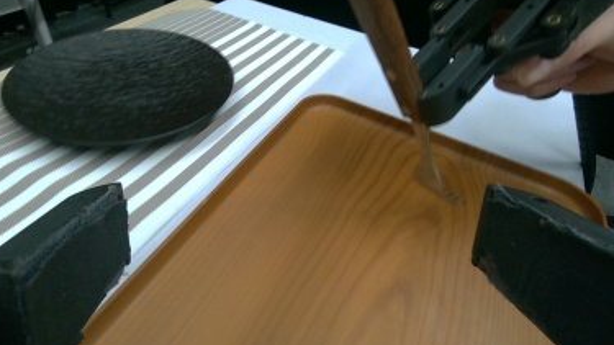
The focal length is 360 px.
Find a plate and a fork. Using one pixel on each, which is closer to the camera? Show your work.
Plate: pixel (118, 82), depth ≈ 36.2 cm
Fork: pixel (392, 49), depth ≈ 15.7 cm
Depths: 15.7 < 36.2
Closer: fork
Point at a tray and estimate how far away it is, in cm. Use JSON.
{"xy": [315, 246], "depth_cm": 24.5}
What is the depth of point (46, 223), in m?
0.067
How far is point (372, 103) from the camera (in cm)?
38.2
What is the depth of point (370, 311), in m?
0.215
